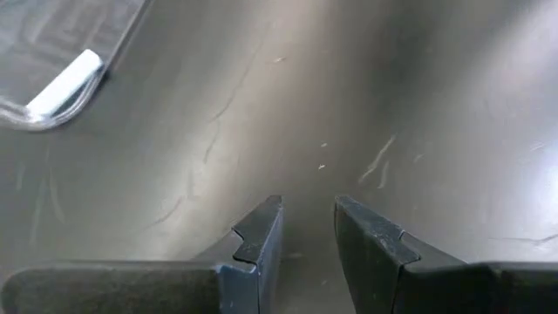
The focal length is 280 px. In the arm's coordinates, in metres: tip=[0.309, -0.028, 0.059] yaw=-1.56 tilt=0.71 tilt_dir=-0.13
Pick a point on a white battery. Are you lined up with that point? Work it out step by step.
White battery: pixel (63, 85)
Where the gripper would land if lowered straight down: (288, 227)
Error right in the picture ~ -0.126 m
Error up in the picture ~ 0.073 m
Picture right, in the arm's axes = (cos(yaw), sin(yaw)) = (cos(-1.56), sin(-1.56)) = (0.011, -1.000)
Picture up, in the arm's axes = (-sin(yaw), cos(yaw)) = (1.000, 0.011)
Move = error right * picture right + error up * picture up = -0.126 * (0.011, -1.000) + 0.073 * (1.000, 0.011) = (0.072, 0.127) m
Target = tip + move = (0.309, -0.028) + (0.072, 0.127) = (0.381, 0.099) m
Length of the move = sqrt(0.072**2 + 0.127**2) = 0.146 m
Lined up (within 0.02 m)? 0.146 >= 0.02, so no
